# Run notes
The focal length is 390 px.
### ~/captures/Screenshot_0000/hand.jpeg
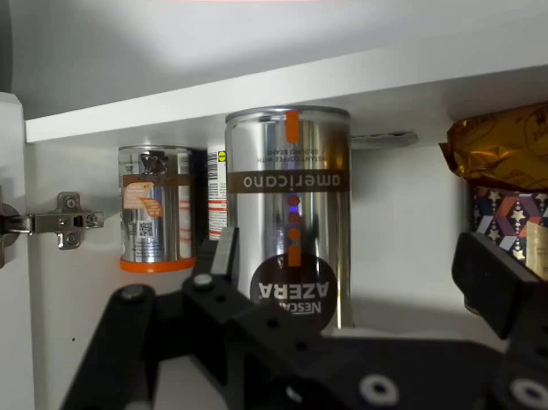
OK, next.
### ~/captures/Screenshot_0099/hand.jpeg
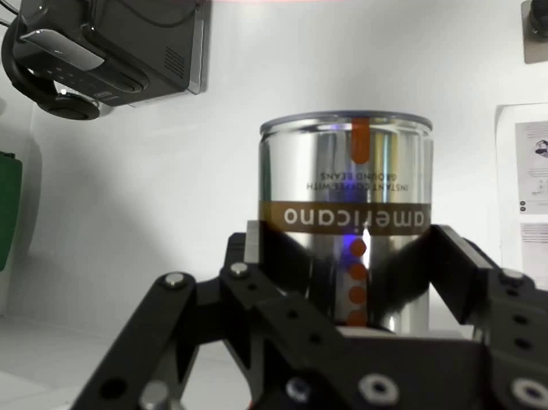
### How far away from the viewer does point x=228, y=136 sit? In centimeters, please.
Roughly 69.4 centimeters.

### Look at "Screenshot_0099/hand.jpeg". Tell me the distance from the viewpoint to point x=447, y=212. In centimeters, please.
About 51.5 centimeters.

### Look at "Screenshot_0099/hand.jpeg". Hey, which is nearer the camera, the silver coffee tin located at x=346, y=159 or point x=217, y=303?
Point x=217, y=303, by the look of it.

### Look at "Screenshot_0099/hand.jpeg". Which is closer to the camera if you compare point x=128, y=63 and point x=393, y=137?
Point x=393, y=137.

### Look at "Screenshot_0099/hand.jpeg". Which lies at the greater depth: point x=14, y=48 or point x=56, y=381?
My answer is point x=14, y=48.

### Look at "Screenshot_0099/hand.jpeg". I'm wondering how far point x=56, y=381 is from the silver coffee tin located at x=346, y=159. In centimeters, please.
I get 42.0 centimeters.

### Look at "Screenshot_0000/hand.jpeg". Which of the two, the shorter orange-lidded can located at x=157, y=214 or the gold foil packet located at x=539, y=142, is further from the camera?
I'd go with the shorter orange-lidded can.

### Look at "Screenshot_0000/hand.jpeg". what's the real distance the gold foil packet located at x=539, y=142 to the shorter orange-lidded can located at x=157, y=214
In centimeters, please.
My estimate is 28.9 centimeters.

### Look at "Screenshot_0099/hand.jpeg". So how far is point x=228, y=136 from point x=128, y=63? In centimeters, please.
Somewhere around 21.1 centimeters.

